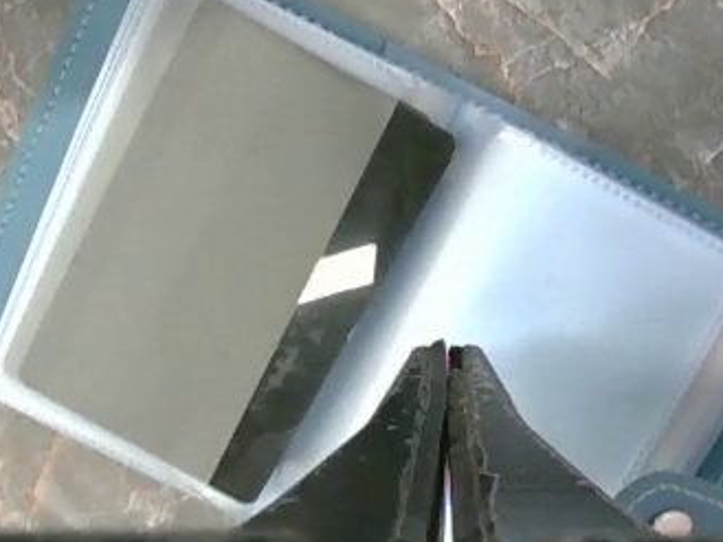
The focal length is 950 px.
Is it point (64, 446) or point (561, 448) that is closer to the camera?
point (561, 448)

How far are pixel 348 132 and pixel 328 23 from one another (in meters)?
0.02

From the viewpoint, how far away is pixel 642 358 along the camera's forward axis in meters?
0.17

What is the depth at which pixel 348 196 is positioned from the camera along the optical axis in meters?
0.18

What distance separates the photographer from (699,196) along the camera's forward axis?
17.8 centimetres

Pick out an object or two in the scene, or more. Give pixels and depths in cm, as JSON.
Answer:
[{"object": "card holder", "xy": [585, 275], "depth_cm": 17.1}, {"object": "credit card", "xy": [192, 264], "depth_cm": 18.5}]

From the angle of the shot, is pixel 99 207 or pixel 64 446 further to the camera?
pixel 64 446

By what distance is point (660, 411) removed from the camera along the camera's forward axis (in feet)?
0.56

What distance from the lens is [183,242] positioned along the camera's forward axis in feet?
0.61

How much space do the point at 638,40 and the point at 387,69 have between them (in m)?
0.05

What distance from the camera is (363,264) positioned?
17.9 centimetres

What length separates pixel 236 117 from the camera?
0.585 feet

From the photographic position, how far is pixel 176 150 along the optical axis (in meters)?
0.18

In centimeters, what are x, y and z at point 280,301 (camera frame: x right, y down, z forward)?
(-1.5, 0.6, 18.4)

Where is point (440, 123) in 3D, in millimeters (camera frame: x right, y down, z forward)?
(15, -27, 174)

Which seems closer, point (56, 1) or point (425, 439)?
point (425, 439)

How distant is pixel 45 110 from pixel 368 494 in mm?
139

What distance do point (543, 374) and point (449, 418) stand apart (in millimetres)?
70
